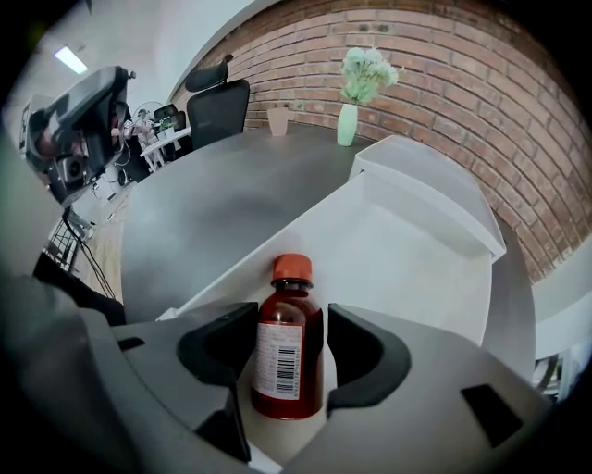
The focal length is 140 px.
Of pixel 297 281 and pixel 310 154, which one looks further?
pixel 310 154

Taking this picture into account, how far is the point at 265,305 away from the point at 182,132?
6.407 feet

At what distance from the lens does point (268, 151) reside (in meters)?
0.37

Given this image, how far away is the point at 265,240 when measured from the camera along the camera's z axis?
0.18 meters

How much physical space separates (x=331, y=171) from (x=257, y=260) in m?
0.27

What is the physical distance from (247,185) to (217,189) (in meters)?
0.07

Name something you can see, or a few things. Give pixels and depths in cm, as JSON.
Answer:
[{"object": "small bottle", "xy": [287, 342], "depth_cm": 7.0}, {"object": "box", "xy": [408, 250], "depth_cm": 13.4}]

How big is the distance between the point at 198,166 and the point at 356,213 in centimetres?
45.2

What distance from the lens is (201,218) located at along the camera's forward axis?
0.688ft

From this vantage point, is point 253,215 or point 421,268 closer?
point 421,268

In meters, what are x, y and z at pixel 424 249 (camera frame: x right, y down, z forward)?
(0.152, 0.016, 0.131)

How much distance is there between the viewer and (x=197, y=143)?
0.72 m

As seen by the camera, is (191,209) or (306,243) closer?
(306,243)

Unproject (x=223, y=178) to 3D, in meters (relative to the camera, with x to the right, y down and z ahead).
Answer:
(-0.164, -0.131, 0.285)

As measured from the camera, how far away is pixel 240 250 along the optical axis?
0.560ft

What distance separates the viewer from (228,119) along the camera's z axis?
0.57 metres

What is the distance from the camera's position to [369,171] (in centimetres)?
13.4

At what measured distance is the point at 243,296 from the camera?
0.10 meters
